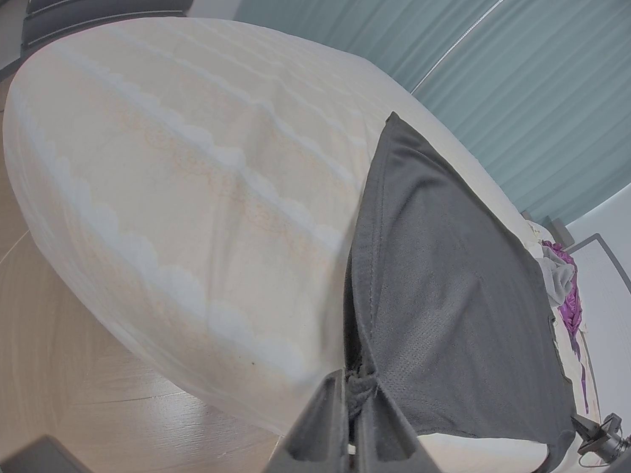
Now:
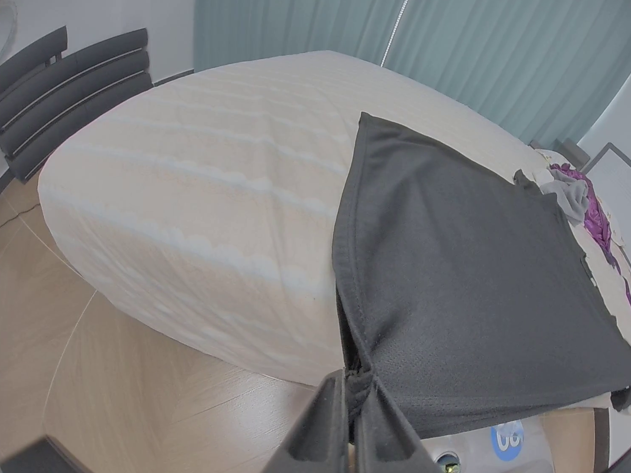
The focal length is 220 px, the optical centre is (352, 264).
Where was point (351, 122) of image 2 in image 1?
[372, 128]
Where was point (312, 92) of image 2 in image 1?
[339, 83]
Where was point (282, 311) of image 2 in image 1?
[199, 366]
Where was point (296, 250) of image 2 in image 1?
[245, 279]
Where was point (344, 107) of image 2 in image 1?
[368, 111]
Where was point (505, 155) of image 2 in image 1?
[505, 218]
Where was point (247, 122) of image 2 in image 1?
[252, 80]
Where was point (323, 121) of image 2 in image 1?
[342, 114]
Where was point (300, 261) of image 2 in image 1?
[246, 299]
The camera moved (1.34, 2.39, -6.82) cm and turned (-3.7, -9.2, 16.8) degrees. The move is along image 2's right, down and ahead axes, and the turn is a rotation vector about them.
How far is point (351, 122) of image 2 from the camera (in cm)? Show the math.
Match in image 1: (372, 128)
Lens distortion: too large to triangulate
Depth ~ 33.1 cm
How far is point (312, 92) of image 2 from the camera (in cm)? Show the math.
Match in image 1: (339, 83)
Lens distortion: too large to triangulate
Depth ~ 38.9 cm
